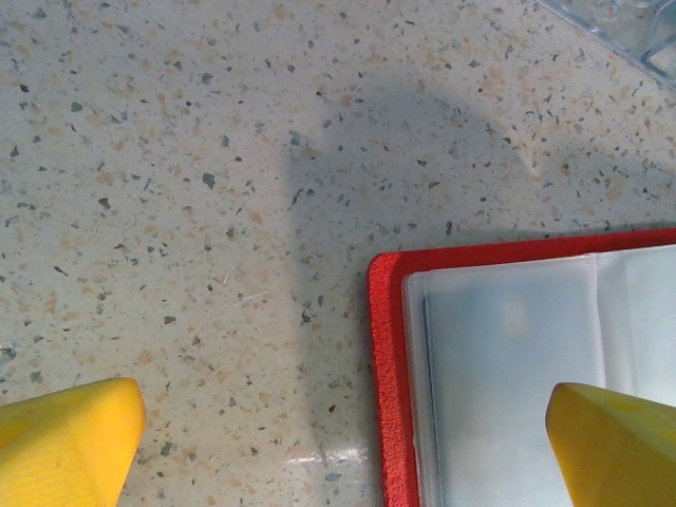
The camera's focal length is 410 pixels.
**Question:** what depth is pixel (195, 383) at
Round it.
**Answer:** I'd say 11 cm.

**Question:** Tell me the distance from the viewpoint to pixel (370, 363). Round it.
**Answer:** 12 cm.

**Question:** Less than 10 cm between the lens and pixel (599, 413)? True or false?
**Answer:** True.

